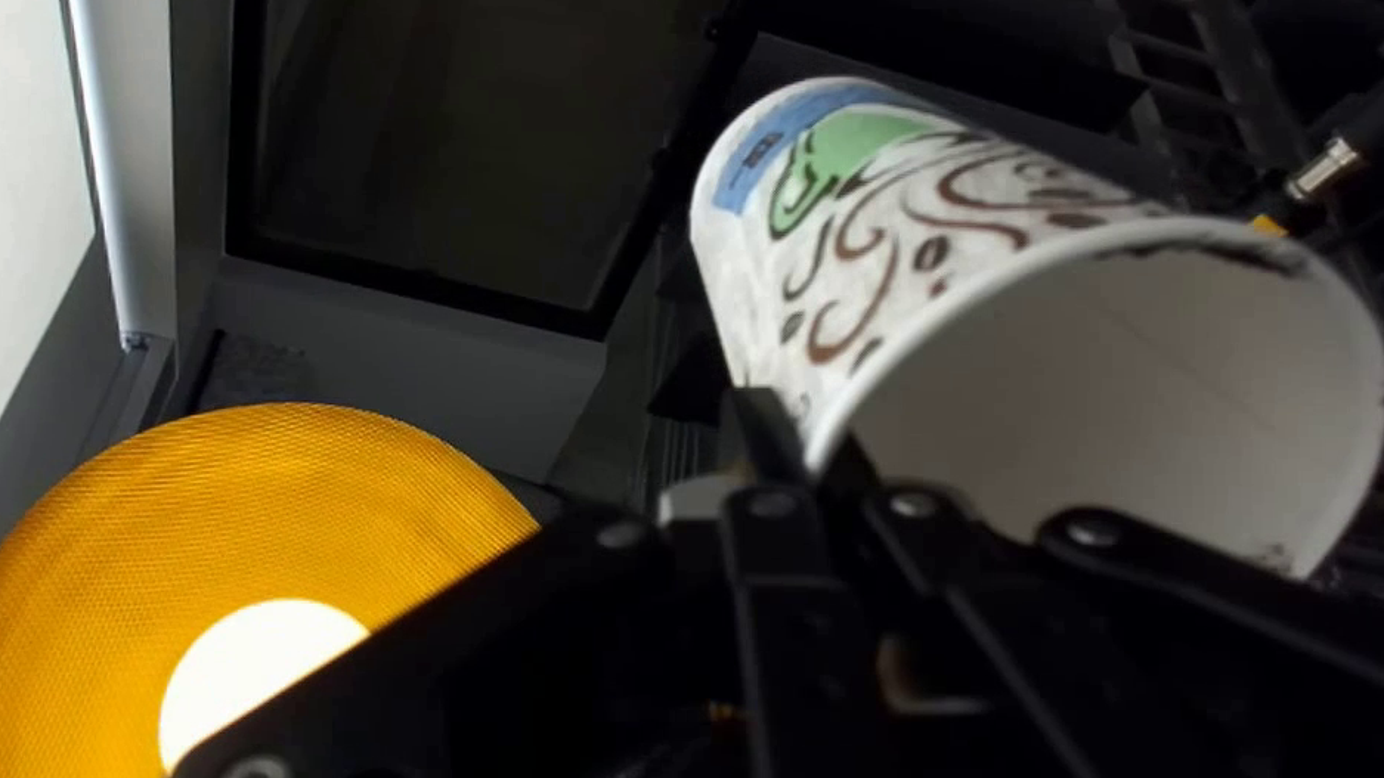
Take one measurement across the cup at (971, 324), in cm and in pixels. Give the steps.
Physical size ≈ 12.2 cm
Edges: (689, 219), (1374, 476)
Apparent size = √((1374 − 689)² + (476 − 219)²) = 732 px
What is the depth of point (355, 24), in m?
1.53
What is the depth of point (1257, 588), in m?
0.11
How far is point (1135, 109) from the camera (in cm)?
272.0
